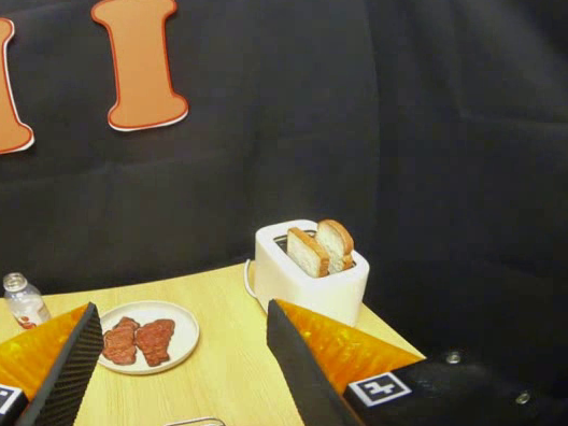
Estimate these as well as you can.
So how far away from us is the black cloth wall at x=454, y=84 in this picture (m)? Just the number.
0.646
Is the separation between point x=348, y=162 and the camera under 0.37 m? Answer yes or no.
no
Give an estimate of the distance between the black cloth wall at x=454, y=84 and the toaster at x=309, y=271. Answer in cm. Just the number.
54.3
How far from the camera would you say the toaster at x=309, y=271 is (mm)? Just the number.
501
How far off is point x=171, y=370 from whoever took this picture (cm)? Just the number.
47.6
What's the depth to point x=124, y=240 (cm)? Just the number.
69.0
